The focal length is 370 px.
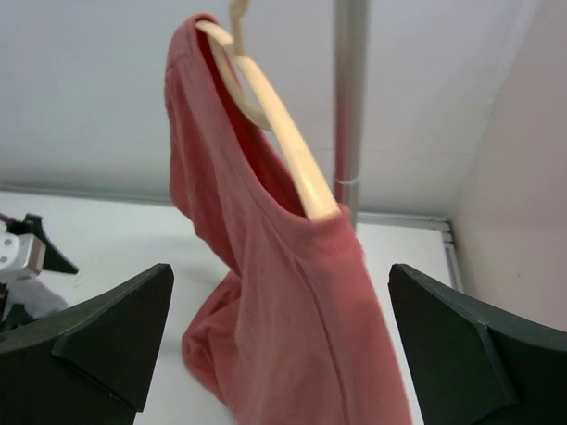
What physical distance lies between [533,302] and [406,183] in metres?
0.35

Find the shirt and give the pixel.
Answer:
[289, 324]

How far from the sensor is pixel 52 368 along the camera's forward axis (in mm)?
72

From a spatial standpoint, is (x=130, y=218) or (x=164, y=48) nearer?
(x=164, y=48)

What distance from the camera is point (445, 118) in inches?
25.90

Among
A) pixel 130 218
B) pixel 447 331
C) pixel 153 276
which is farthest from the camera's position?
pixel 130 218

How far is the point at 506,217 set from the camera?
579 millimetres

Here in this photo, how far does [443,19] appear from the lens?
0.54 meters

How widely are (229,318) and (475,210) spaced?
0.50 m

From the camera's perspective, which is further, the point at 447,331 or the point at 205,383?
the point at 205,383

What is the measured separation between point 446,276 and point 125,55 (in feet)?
2.42

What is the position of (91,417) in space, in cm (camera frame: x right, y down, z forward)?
(-4.6, 4.9, 8.6)

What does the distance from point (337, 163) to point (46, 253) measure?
428 mm

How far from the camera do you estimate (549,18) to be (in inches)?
19.23

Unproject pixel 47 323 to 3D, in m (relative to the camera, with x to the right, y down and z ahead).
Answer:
(-0.057, 0.027, 0.087)

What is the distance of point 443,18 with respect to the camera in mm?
540

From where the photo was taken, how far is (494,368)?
75 mm

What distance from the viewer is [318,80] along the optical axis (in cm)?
64.2

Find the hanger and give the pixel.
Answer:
[278, 121]
